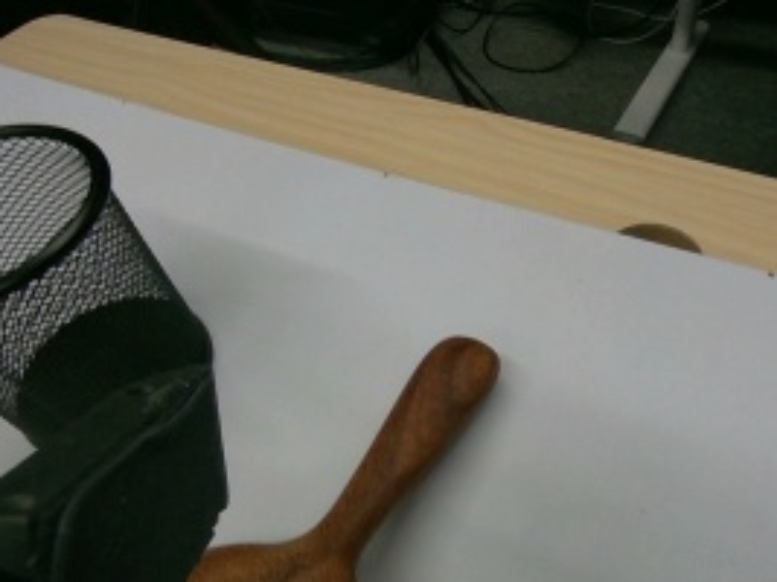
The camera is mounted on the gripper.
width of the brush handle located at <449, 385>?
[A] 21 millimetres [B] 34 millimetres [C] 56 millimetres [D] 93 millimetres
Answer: A
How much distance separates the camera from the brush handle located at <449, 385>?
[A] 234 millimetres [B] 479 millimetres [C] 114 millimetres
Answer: A
